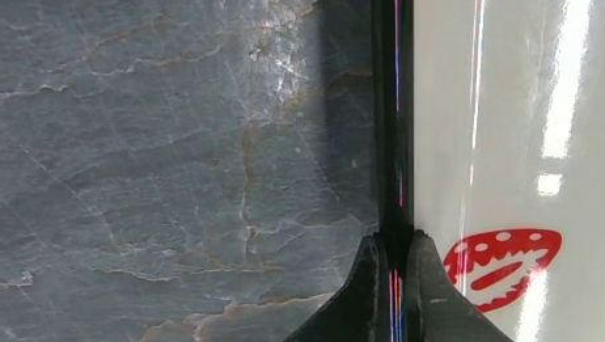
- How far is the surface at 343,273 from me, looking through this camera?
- 16.9 centimeters
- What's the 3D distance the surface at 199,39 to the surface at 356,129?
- 4.2 centimeters
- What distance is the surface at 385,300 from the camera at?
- 10.0 centimeters
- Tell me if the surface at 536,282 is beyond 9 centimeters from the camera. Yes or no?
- yes
